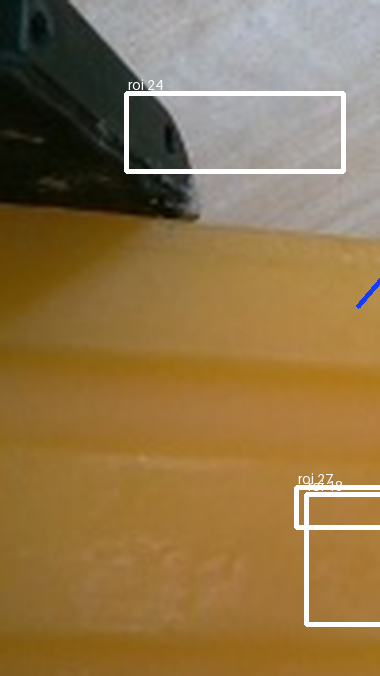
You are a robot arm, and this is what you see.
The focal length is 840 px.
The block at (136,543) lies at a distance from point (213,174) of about 7 cm.
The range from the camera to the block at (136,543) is 8 cm.
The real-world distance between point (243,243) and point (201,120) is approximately 5 cm.
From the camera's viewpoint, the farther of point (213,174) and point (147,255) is point (213,174).
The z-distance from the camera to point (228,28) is 13 cm.
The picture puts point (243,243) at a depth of 9 cm.
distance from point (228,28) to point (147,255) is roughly 6 cm
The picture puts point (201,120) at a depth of 13 cm.
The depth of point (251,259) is 8 cm.
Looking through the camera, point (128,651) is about 8 cm away.
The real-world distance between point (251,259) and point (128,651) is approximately 4 cm.
